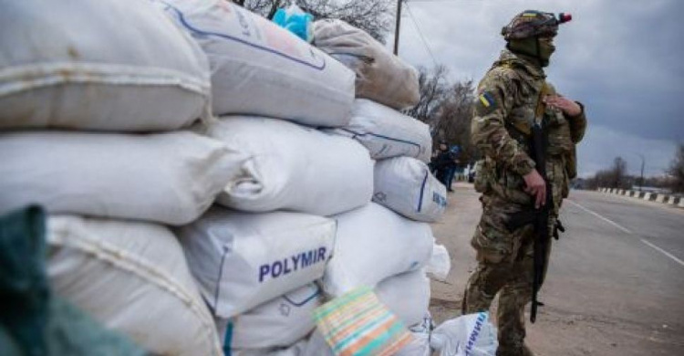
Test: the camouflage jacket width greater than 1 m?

no

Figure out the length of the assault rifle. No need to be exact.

about 0.9 m

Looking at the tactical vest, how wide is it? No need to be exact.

about 0.4 m

